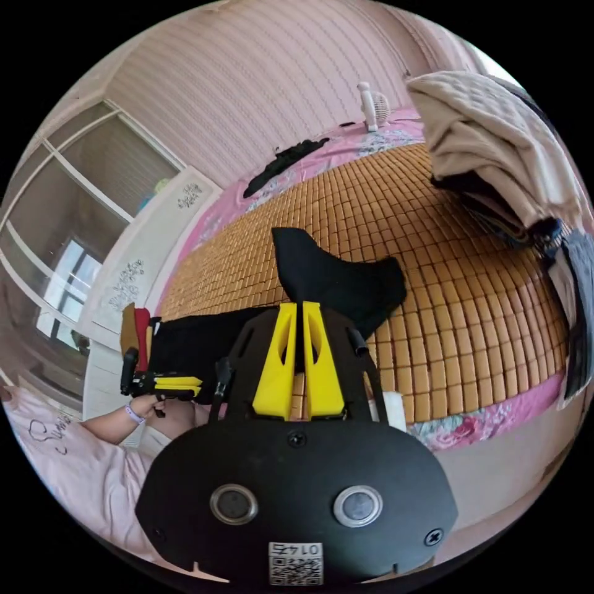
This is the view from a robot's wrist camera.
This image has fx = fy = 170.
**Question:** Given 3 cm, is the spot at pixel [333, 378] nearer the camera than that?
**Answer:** no

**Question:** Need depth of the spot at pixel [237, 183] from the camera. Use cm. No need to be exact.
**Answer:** about 158 cm

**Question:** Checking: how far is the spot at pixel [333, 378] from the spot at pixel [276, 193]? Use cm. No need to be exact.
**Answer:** about 100 cm

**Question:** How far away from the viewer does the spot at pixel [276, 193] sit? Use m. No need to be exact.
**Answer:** about 0.84 m

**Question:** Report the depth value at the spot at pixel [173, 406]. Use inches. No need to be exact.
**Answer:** about 21 in

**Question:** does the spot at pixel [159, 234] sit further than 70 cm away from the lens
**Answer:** yes

